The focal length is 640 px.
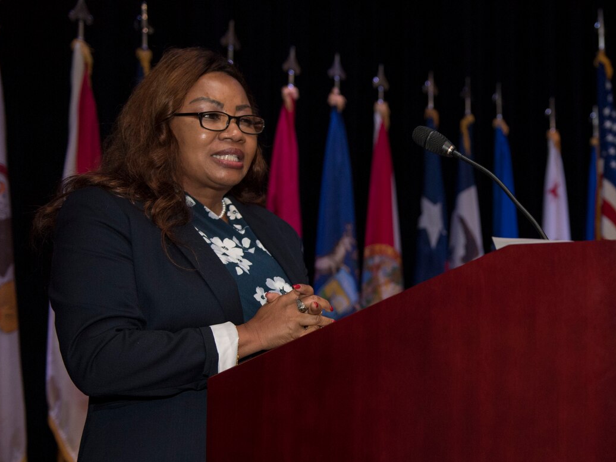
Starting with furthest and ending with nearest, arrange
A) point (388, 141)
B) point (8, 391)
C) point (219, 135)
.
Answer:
point (388, 141)
point (8, 391)
point (219, 135)

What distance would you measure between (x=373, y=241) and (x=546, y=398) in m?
3.12

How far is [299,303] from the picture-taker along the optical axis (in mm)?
1298

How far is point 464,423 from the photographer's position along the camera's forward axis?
85cm

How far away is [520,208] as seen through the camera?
1.42 metres

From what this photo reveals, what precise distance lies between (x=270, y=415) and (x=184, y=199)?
2.58 feet

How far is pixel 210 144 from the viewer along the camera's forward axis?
1723 millimetres

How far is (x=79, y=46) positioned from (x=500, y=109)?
9.51 ft

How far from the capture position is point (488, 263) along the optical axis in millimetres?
842

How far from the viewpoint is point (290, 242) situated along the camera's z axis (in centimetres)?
195

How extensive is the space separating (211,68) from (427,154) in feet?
8.57

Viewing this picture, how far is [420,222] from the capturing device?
4151 mm

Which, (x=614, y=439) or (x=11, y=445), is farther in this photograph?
(x=11, y=445)

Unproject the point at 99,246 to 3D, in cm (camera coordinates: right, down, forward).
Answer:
(-45, 3, 137)

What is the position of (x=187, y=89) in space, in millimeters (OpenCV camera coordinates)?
(-330, -386, 1747)

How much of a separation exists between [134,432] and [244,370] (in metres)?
0.43

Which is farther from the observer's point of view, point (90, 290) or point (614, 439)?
point (90, 290)

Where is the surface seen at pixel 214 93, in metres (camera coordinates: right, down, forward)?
(-0.26, -0.38, 1.76)

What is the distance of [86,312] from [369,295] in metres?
2.69

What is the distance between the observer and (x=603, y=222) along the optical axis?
435cm

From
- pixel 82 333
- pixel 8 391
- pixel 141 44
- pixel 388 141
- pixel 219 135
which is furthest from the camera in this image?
pixel 388 141

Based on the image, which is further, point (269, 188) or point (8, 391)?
point (269, 188)

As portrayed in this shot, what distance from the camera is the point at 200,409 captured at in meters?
1.34
